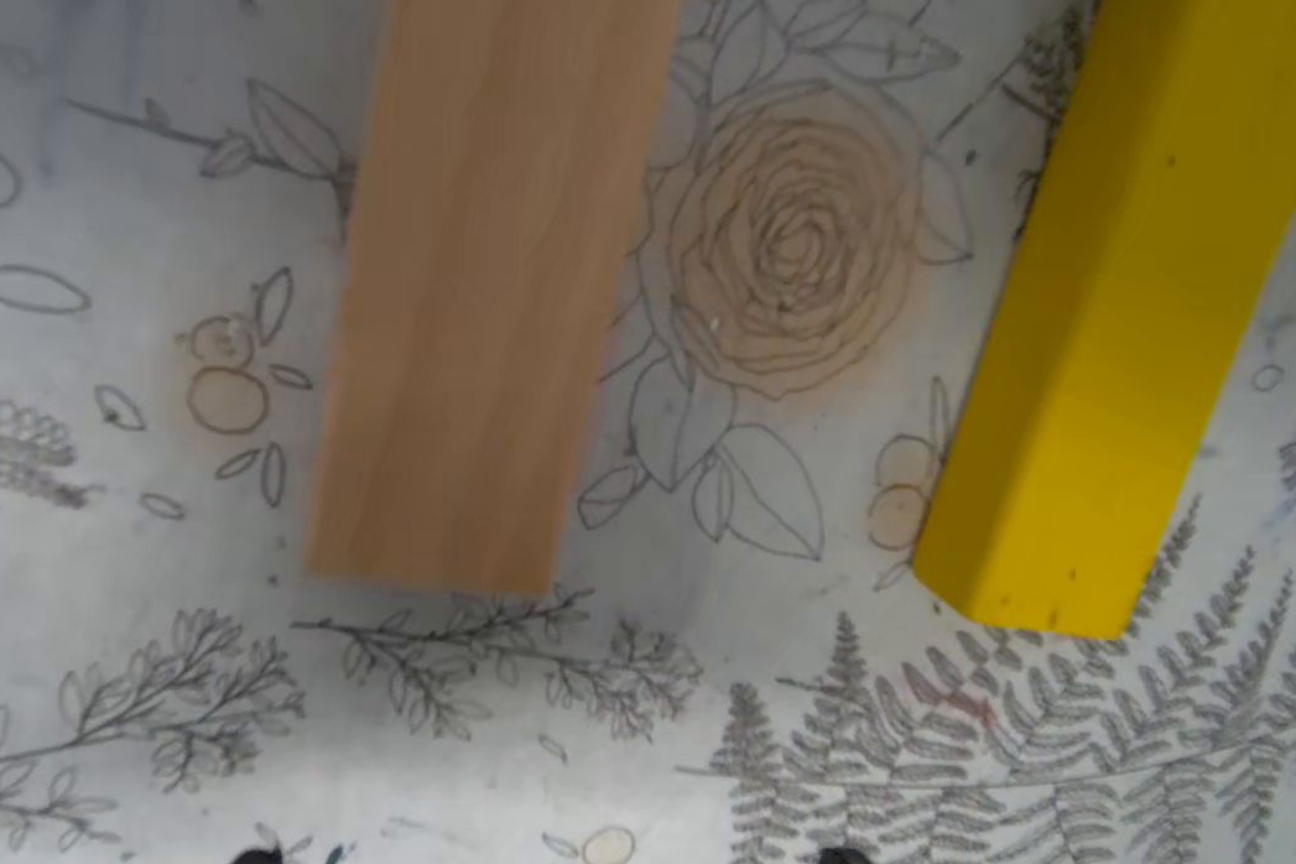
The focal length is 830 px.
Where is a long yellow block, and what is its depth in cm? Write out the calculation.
Location: (1242, 1)
Edges: (1029, 222), (1251, 313)
Size in pixels = sqrt((1251 - 1029)^2 + (313 - 222)^2) = 240 px
Real size ≈ 3.2 cm
Depth = focal length * real size / size in pixels = 830 * 3.2 / 240 = 11.1 cm
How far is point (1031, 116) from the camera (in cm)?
11.6
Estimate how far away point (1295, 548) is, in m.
0.151
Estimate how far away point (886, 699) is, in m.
0.138
